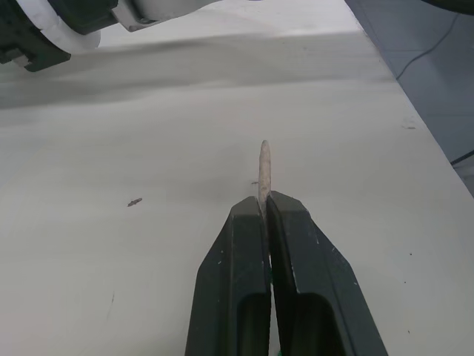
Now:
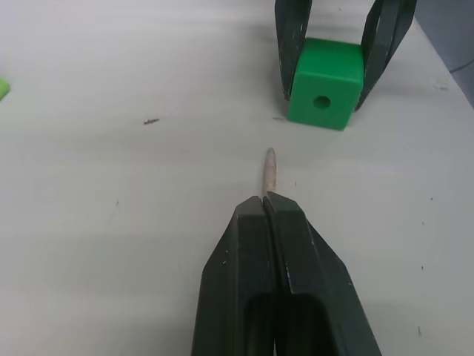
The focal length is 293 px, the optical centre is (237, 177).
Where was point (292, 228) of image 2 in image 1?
on the gripper
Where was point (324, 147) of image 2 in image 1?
hidden
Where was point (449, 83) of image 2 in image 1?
[415, 121]
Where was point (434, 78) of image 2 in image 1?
[400, 118]
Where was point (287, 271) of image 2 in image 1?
on the gripper
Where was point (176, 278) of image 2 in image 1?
out of view
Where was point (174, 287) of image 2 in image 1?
out of view
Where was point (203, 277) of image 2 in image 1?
on the gripper
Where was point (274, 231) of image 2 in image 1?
on the gripper
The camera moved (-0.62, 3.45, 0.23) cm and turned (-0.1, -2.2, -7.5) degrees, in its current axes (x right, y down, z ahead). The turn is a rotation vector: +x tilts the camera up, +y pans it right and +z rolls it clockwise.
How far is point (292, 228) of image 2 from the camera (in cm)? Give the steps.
Same point in image 1: it moves with the camera, so can't triangulate
Depth ≈ 6.9 cm
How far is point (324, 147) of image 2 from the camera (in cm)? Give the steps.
Same point in image 1: hidden, so can't triangulate
Depth ≈ 13.1 cm
